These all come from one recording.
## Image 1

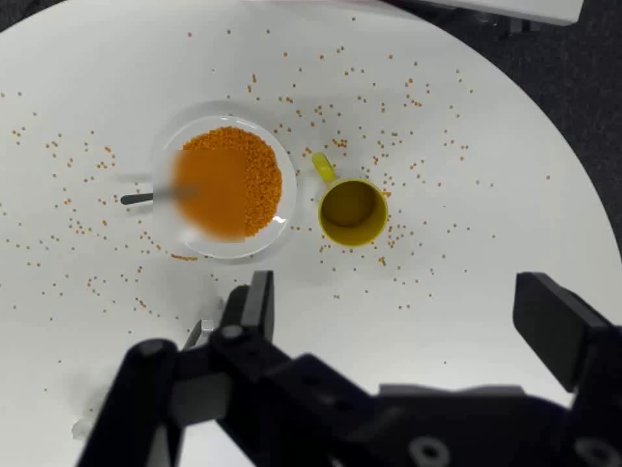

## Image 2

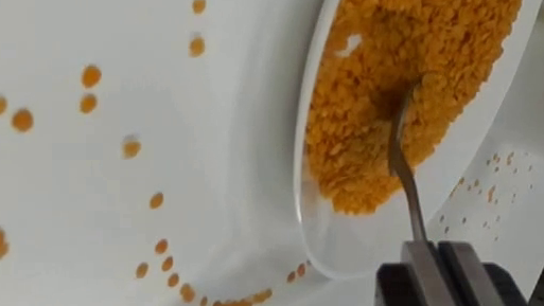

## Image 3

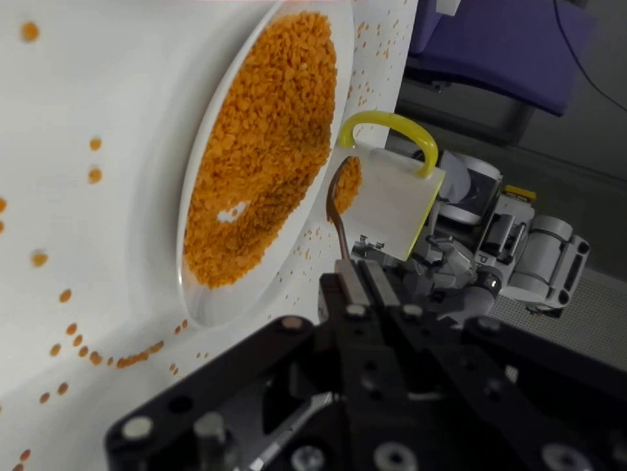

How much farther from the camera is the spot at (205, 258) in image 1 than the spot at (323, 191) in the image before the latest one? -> 0.362 meters
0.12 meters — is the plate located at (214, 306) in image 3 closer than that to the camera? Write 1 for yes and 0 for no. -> 0
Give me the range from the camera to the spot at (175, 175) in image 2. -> About 0.195 meters
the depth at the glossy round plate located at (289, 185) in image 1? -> About 0.583 meters
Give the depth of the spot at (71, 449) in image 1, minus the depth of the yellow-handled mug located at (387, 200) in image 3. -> 0.337 meters
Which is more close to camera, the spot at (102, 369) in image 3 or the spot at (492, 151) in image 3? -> The spot at (102, 369) in image 3
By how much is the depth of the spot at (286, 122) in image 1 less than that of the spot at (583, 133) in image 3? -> 1.959 meters
